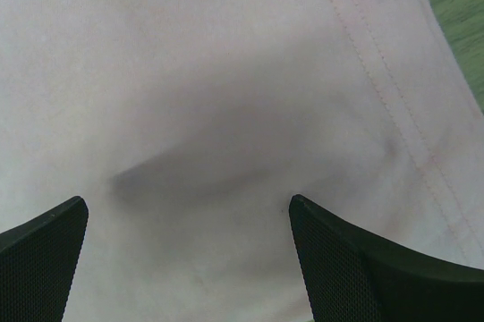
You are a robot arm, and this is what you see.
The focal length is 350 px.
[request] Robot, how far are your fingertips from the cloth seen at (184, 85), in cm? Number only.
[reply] 5.0
